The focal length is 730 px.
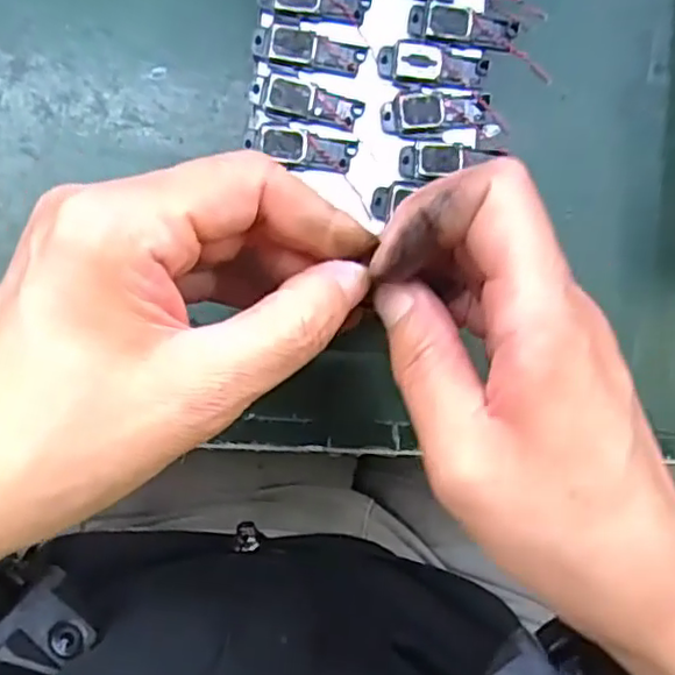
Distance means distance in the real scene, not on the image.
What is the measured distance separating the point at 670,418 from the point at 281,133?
205mm

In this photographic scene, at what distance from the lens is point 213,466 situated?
418 millimetres

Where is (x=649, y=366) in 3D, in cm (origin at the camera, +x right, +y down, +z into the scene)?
(13.5, 1.2, 31.6)

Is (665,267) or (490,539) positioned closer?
(490,539)

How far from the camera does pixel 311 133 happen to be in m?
0.258

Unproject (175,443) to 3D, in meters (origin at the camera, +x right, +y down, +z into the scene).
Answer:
(-0.040, 0.026, 0.178)

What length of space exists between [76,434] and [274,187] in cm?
7.8

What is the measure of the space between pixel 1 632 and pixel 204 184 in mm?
141

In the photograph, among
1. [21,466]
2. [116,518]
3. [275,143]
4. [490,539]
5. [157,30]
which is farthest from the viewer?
[116,518]

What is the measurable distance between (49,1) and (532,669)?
0.298 meters

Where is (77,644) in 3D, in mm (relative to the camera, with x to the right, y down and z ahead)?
(-79, 94, 221)

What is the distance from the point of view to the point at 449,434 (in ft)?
0.630

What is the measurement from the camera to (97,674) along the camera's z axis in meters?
0.200

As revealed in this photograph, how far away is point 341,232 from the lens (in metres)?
0.201

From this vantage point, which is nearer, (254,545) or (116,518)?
(254,545)

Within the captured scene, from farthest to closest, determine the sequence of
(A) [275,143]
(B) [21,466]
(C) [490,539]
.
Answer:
(A) [275,143], (C) [490,539], (B) [21,466]

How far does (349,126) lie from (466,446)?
0.130 meters

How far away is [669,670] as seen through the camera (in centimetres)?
18.9

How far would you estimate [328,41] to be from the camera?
0.850 ft

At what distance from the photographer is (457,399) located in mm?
196

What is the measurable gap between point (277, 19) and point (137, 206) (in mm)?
124

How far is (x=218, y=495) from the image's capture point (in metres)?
0.418

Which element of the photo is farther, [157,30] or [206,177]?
[157,30]
